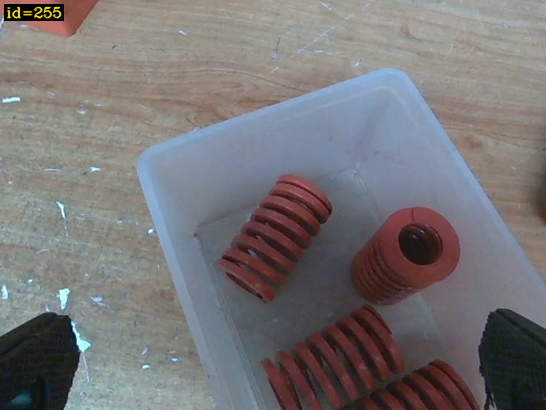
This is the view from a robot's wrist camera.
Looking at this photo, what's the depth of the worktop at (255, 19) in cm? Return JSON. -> {"answer_cm": 26.5}
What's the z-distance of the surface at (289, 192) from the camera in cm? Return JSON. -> {"answer_cm": 18.9}
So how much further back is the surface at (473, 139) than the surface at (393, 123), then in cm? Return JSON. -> {"answer_cm": 6.0}
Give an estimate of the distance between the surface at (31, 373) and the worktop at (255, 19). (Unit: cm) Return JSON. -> {"answer_cm": 23.8}
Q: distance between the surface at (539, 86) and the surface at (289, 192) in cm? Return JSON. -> {"answer_cm": 18.0}
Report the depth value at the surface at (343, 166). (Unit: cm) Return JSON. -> {"answer_cm": 22.1}
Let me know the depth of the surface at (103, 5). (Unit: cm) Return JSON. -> {"answer_cm": 26.5}
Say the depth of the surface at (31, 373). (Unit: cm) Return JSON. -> {"answer_cm": 8.2}
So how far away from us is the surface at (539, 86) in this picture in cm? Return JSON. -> {"answer_cm": 25.5}
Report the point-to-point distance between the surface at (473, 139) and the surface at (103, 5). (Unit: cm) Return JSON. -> {"answer_cm": 23.8}
